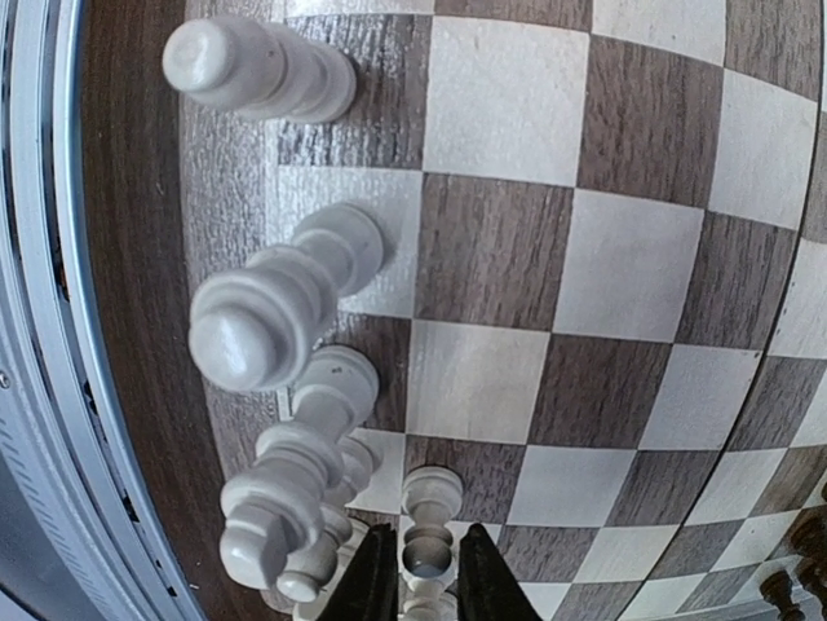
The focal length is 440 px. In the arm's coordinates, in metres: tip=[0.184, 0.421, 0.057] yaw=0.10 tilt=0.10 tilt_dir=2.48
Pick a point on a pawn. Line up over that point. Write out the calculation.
Pawn: pixel (430, 498)
Where the gripper would land: (427, 542)
Offset right in the picture ≈ 0.000 m
Offset up in the picture ≈ 0.003 m
Picture right, in the arm's axes = (cos(yaw), sin(yaw)) = (cos(0.10), sin(0.10)) = (0.995, 0.100)
Picture up, in the arm's axes = (-sin(yaw), cos(yaw)) = (-0.100, 0.995)
Move = offset right × picture right + offset up × picture up = 0.000 × (0.995, 0.100) + 0.003 × (-0.100, 0.995) = (0.000, 0.003) m
Target = tip + move = (0.184, 0.421) + (0.000, 0.003) = (0.184, 0.424) m
Distance to move = √(0.000² + 0.003²) = 0.003 m
Lined up before moving (within 0.02 m)? 0.003 < 0.02, so yes
